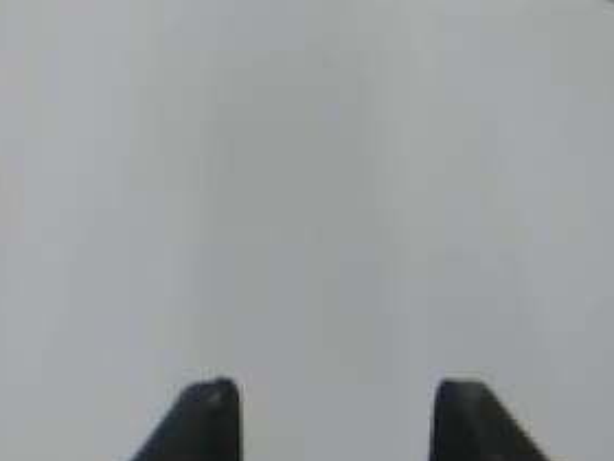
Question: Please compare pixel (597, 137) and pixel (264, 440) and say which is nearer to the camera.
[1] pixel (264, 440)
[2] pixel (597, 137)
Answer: 1

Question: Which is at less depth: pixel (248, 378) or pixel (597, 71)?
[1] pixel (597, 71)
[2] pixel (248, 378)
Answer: 2

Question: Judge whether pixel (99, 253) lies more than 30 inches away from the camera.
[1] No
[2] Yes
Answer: 1

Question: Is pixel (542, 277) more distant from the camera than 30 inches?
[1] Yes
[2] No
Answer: 2

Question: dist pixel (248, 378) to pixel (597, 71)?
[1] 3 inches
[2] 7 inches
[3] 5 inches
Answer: 2

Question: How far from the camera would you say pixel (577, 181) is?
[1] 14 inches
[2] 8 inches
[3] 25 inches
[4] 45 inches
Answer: 1

